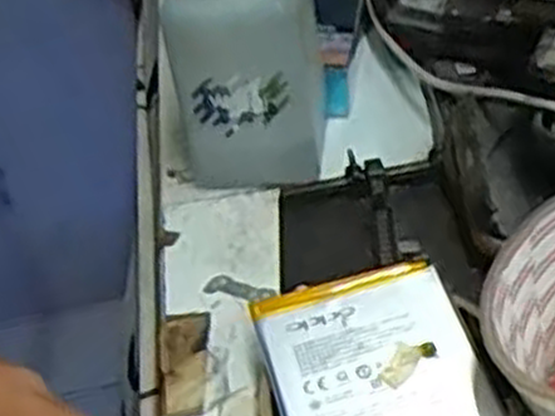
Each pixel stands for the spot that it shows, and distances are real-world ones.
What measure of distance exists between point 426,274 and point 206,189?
0.134 m

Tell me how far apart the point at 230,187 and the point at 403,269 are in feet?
0.381

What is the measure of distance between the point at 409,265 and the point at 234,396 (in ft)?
0.240

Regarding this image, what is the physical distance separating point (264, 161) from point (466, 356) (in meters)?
0.145

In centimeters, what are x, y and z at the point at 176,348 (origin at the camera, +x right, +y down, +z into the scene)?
(-3.5, 5.0, 34.0)

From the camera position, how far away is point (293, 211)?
0.390 metres

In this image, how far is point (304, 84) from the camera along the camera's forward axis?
0.374 meters

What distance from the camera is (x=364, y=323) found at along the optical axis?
0.304 meters

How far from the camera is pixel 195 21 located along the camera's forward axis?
0.369m

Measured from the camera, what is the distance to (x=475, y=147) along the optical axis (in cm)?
35.2

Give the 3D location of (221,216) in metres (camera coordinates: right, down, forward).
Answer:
(-0.022, 0.004, 0.391)

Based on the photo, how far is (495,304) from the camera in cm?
27.5

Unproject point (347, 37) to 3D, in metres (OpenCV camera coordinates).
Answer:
(0.033, -0.078, 0.449)

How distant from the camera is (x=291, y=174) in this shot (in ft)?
1.340

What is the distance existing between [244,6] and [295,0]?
0.76 inches

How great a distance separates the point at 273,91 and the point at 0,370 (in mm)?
169

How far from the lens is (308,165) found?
1.333 feet

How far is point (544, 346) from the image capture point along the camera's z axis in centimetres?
29.6
